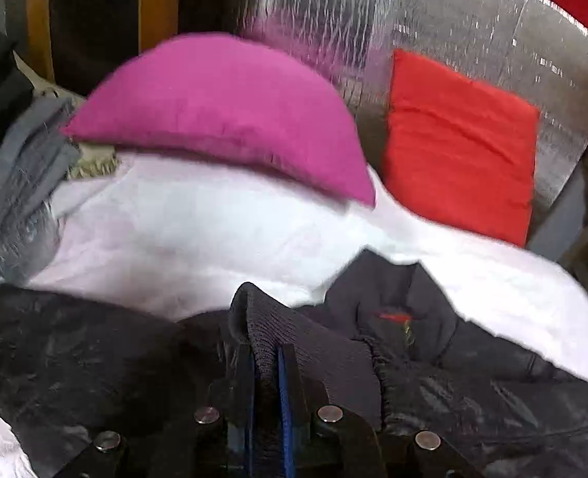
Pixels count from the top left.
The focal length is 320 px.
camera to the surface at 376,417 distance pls 15.0 cm
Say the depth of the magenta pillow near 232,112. 32.7 cm
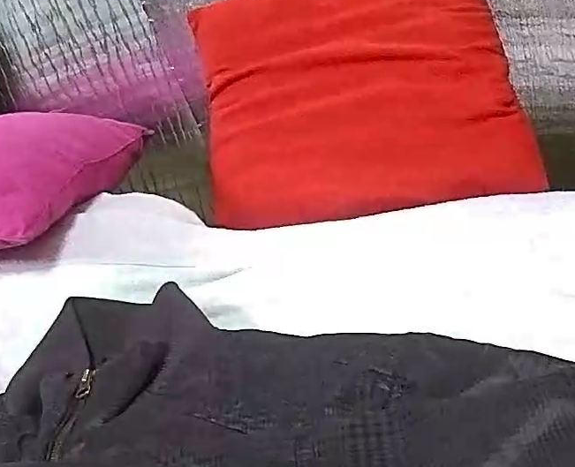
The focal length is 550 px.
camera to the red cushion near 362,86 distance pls 62.1 cm
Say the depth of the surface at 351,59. 64.0 cm
